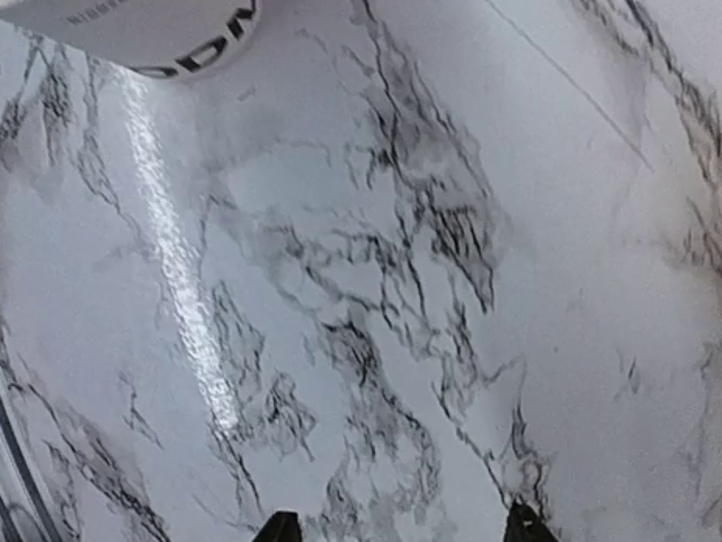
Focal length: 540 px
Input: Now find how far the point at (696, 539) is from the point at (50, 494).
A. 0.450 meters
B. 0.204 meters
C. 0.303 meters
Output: C
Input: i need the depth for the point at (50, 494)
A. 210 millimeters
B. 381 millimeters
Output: A
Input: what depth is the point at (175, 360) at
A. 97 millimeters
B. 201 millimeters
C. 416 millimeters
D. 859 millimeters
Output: B
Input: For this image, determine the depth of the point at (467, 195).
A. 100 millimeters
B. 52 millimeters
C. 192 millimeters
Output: C
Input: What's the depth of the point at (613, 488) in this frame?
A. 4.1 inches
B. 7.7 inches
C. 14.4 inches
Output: B
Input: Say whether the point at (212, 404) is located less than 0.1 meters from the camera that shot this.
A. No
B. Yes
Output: A
